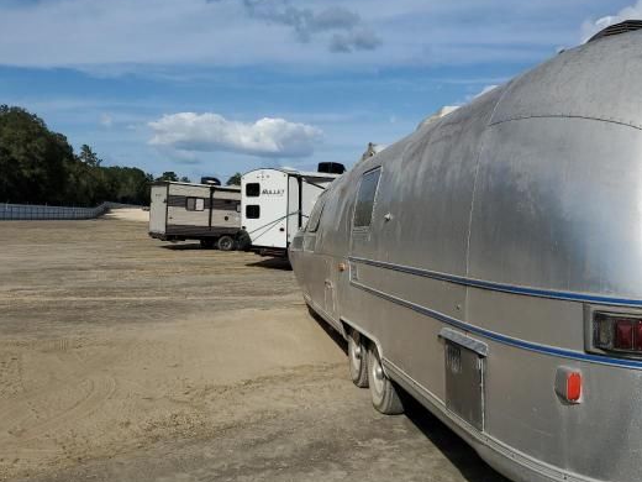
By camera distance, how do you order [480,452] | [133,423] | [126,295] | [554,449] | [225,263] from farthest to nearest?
[225,263] > [126,295] > [133,423] > [480,452] > [554,449]

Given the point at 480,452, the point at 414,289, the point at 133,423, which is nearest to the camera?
the point at 480,452

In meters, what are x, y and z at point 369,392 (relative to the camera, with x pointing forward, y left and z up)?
(6.26, -0.50, -1.54)

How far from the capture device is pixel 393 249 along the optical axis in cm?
460

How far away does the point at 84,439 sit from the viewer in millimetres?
5114

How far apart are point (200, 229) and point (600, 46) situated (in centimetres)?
2394

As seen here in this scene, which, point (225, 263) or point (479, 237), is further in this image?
point (225, 263)

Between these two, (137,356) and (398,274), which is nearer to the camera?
(398,274)

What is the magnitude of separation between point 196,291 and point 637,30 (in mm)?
12049

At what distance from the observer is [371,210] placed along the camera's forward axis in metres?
5.41

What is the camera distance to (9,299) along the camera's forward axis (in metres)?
12.2

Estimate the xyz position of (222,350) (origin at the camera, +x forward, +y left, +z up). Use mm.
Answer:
(7976, 1261, -1406)

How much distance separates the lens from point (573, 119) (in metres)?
2.90

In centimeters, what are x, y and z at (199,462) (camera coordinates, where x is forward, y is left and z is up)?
(463, 91, -165)

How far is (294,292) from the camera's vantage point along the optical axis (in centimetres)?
1398

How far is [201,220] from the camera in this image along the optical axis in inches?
1032

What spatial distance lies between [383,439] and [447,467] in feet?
2.32

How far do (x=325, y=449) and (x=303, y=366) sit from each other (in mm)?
2576

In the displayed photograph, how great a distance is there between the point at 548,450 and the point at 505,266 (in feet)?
2.88

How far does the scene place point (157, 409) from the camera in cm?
585

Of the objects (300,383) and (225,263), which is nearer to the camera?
(300,383)

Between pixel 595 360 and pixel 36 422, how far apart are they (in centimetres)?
474

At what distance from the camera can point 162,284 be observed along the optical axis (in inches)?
595
